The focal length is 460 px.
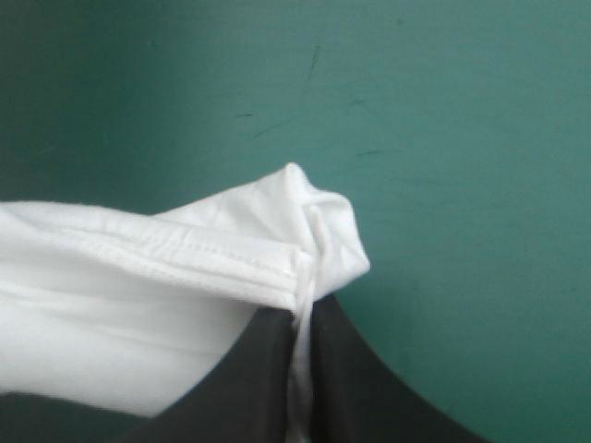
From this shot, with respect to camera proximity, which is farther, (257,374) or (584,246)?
(584,246)

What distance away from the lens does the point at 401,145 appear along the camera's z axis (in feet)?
0.601

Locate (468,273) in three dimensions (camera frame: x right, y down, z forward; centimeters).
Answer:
(6.8, 2.9, 17.9)

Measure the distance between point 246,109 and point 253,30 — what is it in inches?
1.27

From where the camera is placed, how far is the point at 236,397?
71mm

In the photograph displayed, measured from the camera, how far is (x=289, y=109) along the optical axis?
0.182m

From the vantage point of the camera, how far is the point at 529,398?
0.577 feet

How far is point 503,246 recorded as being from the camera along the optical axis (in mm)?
181

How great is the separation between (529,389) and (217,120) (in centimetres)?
15.9

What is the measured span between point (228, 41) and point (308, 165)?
0.195ft

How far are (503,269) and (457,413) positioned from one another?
58 millimetres

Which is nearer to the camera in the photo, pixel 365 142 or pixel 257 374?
pixel 257 374

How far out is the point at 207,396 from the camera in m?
0.071

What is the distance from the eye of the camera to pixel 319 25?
186 millimetres

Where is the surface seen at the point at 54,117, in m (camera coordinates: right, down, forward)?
(-0.093, -0.032, 0.178)

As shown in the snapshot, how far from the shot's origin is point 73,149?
0.582 ft

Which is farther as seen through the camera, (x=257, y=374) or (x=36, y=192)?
(x=36, y=192)

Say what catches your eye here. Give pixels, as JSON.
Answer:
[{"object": "T-shirt", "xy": [167, 278]}]
